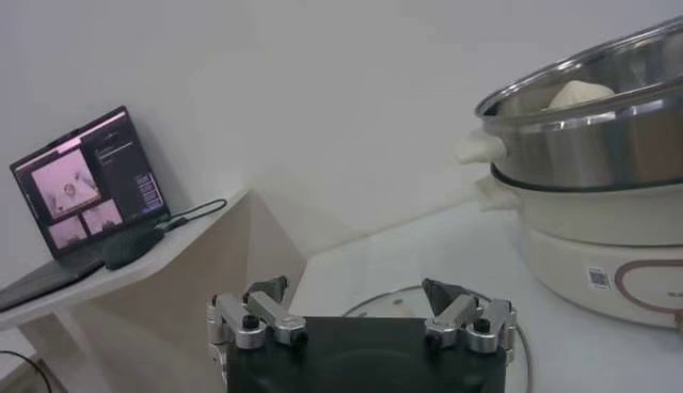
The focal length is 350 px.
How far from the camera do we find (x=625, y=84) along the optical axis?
1.418 ft

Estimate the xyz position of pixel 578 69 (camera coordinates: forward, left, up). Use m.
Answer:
(0.444, -0.302, 0.163)

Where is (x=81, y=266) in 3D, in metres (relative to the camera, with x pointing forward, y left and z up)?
(0.590, 0.444, -0.116)

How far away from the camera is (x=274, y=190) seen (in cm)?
77.0

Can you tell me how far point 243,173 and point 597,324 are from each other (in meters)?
0.656

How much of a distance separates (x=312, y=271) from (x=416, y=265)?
241 millimetres

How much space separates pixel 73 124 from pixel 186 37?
0.352 m

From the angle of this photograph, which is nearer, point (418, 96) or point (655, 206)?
point (655, 206)

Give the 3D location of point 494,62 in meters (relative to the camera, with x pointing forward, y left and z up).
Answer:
(0.624, -0.271, 0.242)

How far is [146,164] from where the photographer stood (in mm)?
755

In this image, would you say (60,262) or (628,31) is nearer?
(628,31)

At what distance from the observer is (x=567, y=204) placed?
1.009 ft

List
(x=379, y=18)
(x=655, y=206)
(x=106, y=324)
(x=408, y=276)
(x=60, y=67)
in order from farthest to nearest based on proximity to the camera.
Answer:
(x=106, y=324), (x=60, y=67), (x=379, y=18), (x=408, y=276), (x=655, y=206)

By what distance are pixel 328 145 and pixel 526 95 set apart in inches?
14.98

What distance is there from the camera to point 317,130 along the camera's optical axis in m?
0.712

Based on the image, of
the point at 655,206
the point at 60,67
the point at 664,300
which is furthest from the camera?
the point at 60,67

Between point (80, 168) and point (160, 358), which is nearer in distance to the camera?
point (80, 168)

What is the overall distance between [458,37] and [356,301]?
1.602 ft

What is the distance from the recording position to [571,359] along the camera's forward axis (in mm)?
323

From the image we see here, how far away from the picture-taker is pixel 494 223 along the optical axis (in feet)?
1.930

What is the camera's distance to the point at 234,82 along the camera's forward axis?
705 mm

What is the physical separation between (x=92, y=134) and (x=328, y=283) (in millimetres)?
610

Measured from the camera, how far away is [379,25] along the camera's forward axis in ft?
2.073
